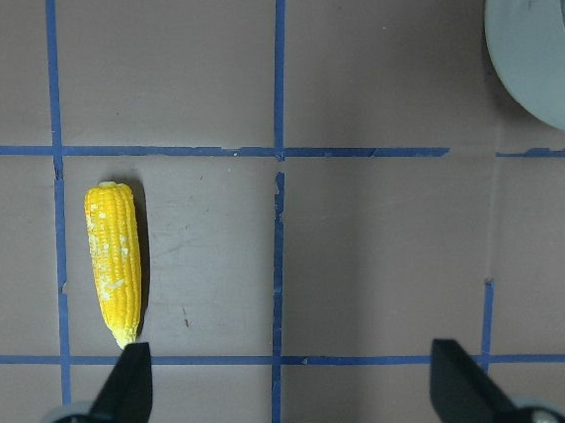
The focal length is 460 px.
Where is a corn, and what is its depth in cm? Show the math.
Position in the image: (109, 206)
Opposite edges: (93, 267), (139, 262)
Apparent span = √((139 − 93)² + (267 − 262)²) = 46 px
Real span ≈ 4.6 cm
Depth = focal length × real span ÷ apparent span = 460 × 4.6 ÷ 46 = 46.0 cm
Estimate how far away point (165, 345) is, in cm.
52.1
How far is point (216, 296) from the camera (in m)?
0.514
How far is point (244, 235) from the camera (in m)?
0.506
